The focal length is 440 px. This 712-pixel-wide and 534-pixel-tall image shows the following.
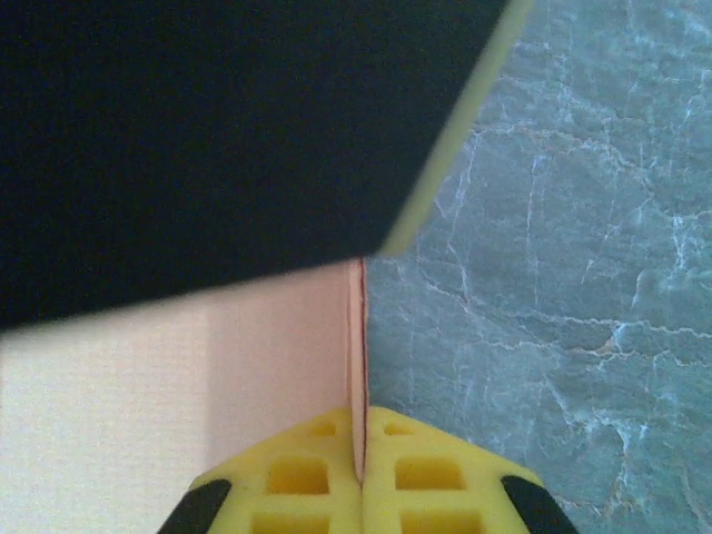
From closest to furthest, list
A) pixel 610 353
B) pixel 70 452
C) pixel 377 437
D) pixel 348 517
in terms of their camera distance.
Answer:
pixel 348 517, pixel 377 437, pixel 70 452, pixel 610 353

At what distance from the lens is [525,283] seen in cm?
14.2

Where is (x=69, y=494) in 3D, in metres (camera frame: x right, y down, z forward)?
(-0.077, 0.061, 0.114)

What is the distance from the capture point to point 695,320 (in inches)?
5.69

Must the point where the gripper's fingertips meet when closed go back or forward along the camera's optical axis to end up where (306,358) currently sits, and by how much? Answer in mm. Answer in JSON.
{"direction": "forward", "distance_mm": 23}

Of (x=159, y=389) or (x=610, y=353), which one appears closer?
(x=159, y=389)

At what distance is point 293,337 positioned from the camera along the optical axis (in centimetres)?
11.7

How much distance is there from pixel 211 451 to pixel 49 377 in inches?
1.90

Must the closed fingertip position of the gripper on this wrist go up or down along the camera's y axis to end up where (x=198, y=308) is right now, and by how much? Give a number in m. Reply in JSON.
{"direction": "up", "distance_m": 0.023}

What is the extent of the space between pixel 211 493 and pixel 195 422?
6.1 centimetres

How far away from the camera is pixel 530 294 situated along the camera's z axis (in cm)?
14.1

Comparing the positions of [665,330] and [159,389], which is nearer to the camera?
[159,389]

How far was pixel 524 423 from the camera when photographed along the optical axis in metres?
0.135

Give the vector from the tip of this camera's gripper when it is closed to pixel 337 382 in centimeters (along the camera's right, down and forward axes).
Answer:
(-0.7, -0.3, 2.3)

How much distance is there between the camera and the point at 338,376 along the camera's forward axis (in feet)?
0.383

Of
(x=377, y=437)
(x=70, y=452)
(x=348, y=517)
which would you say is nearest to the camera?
(x=348, y=517)

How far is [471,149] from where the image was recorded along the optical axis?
0.148m

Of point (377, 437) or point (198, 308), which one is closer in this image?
point (377, 437)

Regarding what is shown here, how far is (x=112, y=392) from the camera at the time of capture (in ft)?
0.381

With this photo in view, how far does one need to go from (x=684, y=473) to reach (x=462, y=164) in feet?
0.398

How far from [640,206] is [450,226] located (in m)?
0.068

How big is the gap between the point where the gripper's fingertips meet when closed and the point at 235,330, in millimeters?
45

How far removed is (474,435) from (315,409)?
0.170 feet

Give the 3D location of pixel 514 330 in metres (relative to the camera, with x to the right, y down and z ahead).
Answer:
(0.049, 0.022, 0.139)

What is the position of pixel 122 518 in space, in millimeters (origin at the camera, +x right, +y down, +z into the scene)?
(-63, 68, 114)

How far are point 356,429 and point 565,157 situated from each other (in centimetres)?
12.2

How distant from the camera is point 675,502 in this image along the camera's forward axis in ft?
0.441
